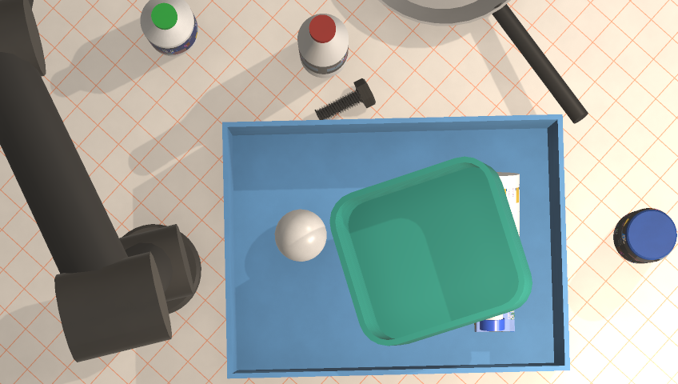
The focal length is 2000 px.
The ball at 301,235 lies at a distance from the bolt at 348,101 of about 0.18 m.
The distance between the camera and the ball at 301,235 comes out to 2.39 m.
Looking through the camera, the bolt at 348,101 is about 2.44 m away.
The estimated depth of the spot at pixel 356,133 from the camera is 2.46 m.
